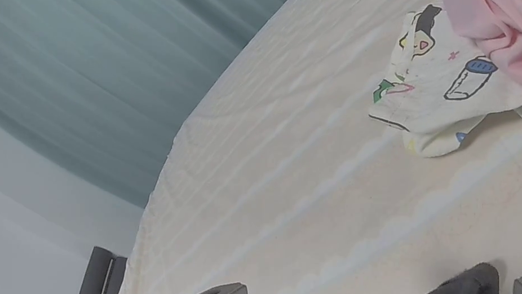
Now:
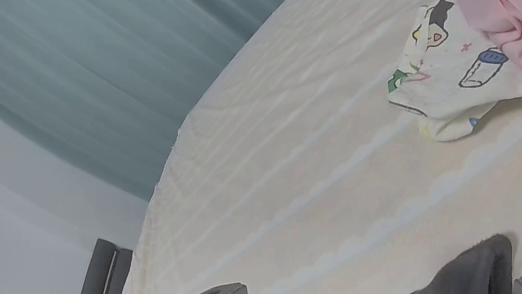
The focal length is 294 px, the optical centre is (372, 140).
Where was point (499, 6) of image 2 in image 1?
[487, 10]
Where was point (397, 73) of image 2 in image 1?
[383, 83]
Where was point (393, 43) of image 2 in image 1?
[382, 51]
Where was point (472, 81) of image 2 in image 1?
[458, 93]
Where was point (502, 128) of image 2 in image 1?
[492, 143]
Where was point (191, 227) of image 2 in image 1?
[182, 239]
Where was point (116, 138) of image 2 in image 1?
[113, 145]
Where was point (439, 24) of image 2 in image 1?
[426, 31]
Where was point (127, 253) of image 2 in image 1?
[121, 261]
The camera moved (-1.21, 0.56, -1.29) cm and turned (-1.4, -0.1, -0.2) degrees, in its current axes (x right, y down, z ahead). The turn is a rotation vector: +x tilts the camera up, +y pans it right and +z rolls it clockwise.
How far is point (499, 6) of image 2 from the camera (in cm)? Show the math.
In image 1: (487, 10)
Lens distortion: too large to triangulate
Estimated depth ≈ 14.5 cm
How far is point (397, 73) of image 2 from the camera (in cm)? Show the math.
In image 1: (383, 83)
Lens distortion: small
With the camera's turn undone = (383, 83) rotated by (1.4, 0.1, 0.2) degrees = (384, 76)
Parallax in x = 384 - 397 = -13 px
Pixels from centre = 384 - 372 = 12 px
Depth = (focal length × move right - pixels from centre × move ahead) / parallax = (294 × (-1.21) - 12 × (-1.29)) / (-13) = (-355.74 - (-15.48)) / (-13) = -340.26 / (-13) = 26.2 cm
